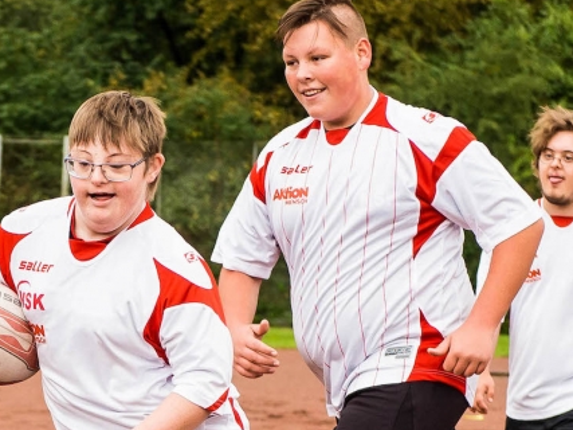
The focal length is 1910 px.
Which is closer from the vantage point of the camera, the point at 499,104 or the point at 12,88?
the point at 499,104

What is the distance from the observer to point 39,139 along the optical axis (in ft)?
114

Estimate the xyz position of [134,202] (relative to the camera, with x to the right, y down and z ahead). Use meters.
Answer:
(-0.36, -0.03, 4.60)

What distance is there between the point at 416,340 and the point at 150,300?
109 centimetres

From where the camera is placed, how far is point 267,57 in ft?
121

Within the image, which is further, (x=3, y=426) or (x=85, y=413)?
(x=3, y=426)

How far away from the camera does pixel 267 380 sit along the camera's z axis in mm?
18847

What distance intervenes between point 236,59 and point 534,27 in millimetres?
8230

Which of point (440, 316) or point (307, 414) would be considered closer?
point (440, 316)

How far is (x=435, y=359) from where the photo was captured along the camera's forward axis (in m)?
5.30

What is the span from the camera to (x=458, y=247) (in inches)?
216

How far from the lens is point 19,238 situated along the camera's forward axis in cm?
484

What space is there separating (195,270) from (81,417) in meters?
0.48

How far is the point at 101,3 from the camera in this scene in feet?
131

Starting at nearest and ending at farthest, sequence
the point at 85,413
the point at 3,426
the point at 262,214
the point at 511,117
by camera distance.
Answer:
the point at 85,413 → the point at 262,214 → the point at 3,426 → the point at 511,117

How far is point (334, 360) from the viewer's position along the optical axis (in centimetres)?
547

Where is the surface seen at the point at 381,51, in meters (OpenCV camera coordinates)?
(1.64, -2.85, 33.84)

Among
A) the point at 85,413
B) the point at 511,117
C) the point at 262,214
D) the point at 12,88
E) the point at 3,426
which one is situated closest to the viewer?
the point at 85,413

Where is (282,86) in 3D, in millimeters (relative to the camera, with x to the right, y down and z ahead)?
(-82, -2366, 35532)

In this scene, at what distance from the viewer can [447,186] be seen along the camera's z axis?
5.30 m

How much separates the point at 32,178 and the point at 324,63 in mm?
29549

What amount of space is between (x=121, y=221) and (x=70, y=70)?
33618 millimetres

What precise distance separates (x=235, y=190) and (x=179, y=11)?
8094 millimetres
